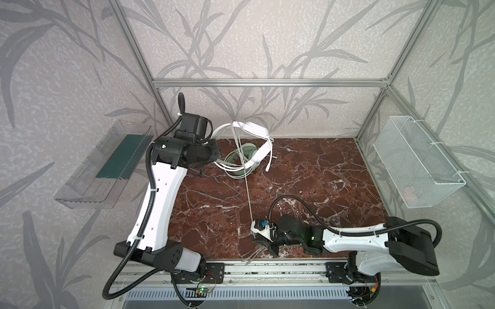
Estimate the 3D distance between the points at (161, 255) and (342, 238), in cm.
45.8
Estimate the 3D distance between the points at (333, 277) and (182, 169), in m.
0.71
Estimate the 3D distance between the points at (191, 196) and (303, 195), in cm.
57.6
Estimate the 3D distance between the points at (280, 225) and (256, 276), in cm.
30.9
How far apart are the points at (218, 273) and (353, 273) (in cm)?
49.6
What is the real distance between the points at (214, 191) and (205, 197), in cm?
5.4
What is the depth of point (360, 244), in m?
0.50
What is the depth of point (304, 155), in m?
1.15
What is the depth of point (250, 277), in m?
0.74
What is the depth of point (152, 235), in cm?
38.8
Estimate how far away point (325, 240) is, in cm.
56.3
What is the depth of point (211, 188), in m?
1.00
